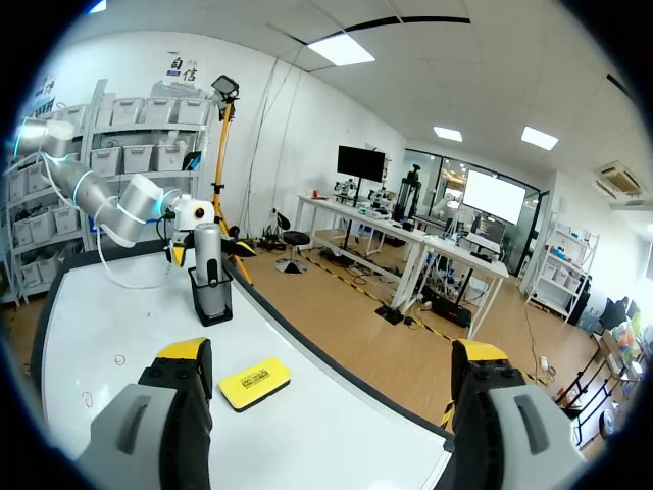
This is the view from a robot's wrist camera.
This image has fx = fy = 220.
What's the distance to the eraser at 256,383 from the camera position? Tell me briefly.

Estimated at 0.8 feet.

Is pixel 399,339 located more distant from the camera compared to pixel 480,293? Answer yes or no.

no

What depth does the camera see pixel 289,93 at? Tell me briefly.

7.7 feet, roughly.

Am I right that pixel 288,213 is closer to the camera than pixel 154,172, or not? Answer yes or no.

no

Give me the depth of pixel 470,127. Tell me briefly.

Close to 9.3 feet.

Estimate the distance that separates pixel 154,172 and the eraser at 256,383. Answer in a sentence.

That's roughly 6.0 feet.

